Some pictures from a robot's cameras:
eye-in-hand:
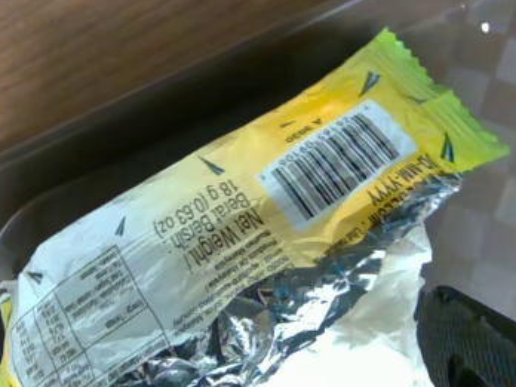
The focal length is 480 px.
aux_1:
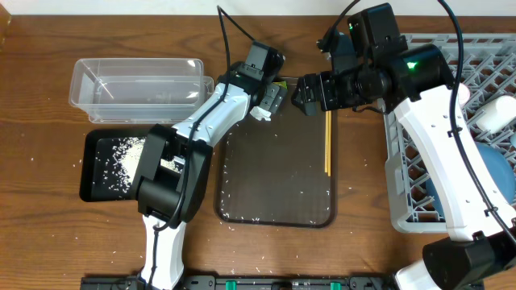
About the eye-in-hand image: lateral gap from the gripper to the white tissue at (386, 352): 0.041 meters right.
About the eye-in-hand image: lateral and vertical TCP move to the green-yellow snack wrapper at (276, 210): 0.017 meters right, 0.011 meters up.
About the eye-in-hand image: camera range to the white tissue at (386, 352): 0.106 meters.
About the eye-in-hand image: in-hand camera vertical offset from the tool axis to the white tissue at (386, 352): 0.016 meters down.
